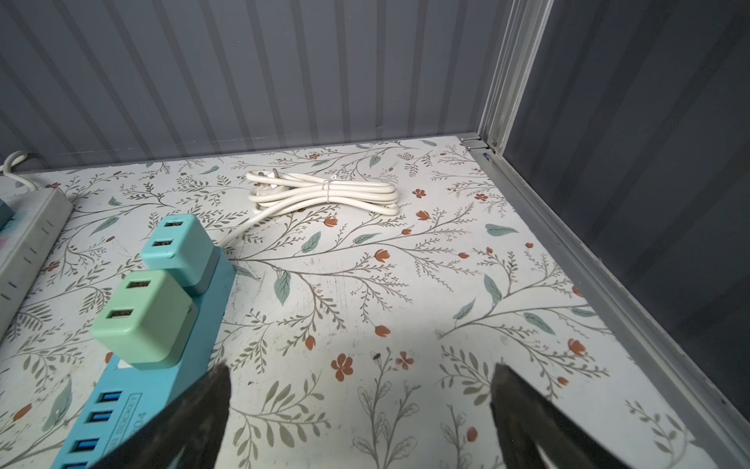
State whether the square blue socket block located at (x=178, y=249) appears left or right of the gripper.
left

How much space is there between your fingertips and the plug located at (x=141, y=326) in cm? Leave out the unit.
13

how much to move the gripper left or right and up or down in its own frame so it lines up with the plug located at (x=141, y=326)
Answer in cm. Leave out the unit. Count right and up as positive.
[-12, -2]

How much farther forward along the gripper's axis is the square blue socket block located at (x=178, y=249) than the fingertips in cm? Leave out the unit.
9

